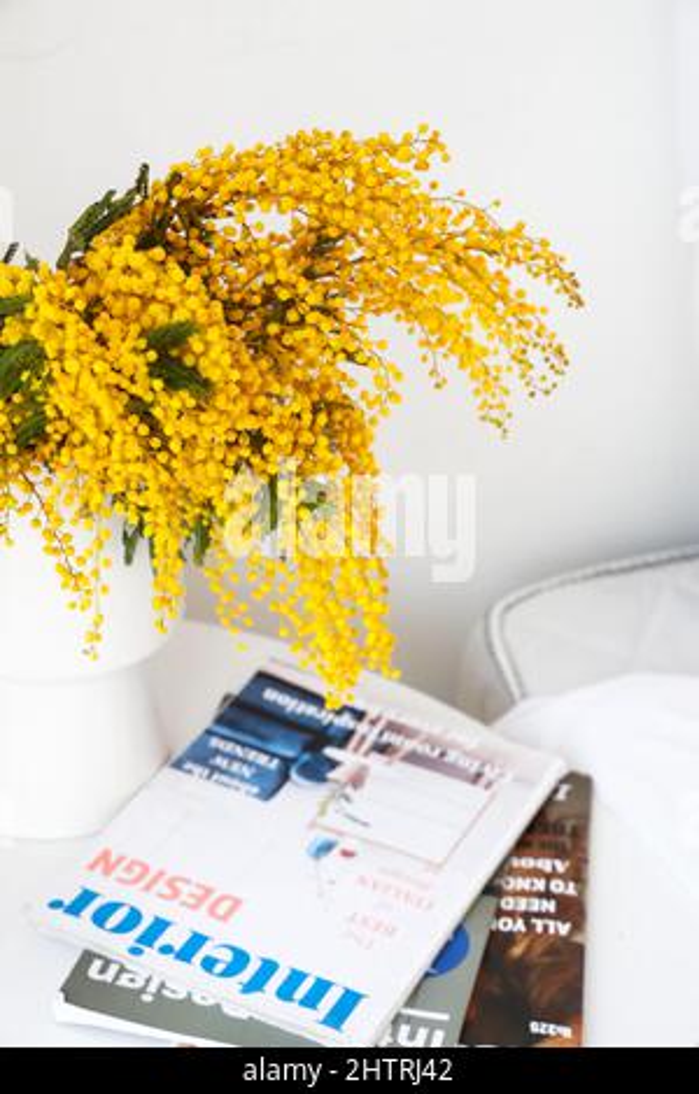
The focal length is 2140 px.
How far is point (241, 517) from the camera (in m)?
1.189
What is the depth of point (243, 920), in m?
1.262
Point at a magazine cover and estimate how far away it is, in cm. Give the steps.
Pixel: (304, 857)
Edge pixels: (43, 927), (560, 773)
Size in the image = √((560 - 43)² + (927 - 773)²) = 539 px
True size ≈ 33.0 cm
Depth = focal length × true size / size in the image = 2140 × 33.0 / 539 = 131.0 cm
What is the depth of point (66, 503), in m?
1.177
